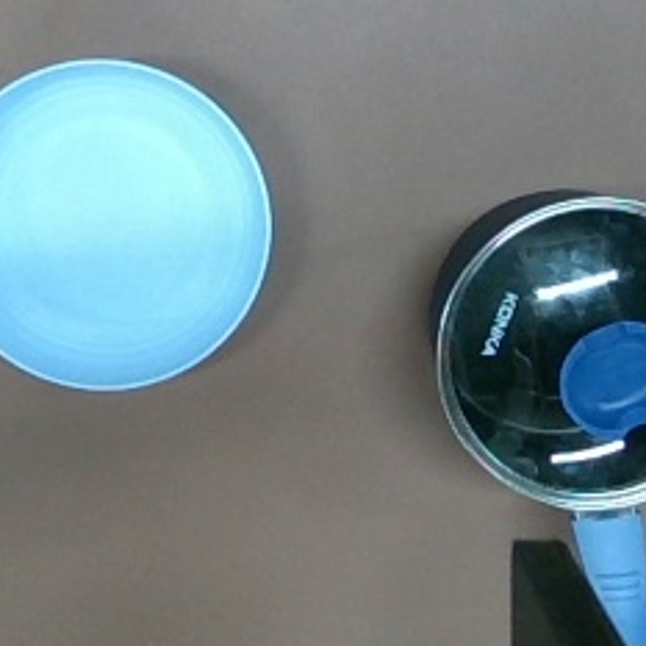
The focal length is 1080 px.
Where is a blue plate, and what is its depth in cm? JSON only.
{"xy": [103, 223], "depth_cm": 65.4}
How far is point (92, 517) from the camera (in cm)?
68.2
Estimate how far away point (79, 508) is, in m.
0.682
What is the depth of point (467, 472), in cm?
67.3
